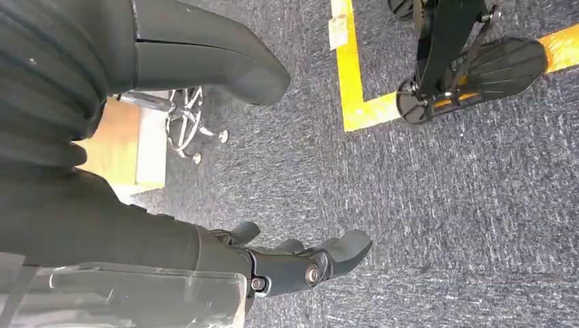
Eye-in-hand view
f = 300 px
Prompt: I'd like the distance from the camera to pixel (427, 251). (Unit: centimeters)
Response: 56.6 centimeters.

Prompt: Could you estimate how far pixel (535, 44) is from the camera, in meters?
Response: 0.461 meters.

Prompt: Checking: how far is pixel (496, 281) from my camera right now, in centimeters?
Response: 48.5 centimeters.

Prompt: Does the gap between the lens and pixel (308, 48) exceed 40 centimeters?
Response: Yes.

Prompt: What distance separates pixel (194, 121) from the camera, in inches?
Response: 44.6 inches.

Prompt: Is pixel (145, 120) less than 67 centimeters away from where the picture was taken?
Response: No.

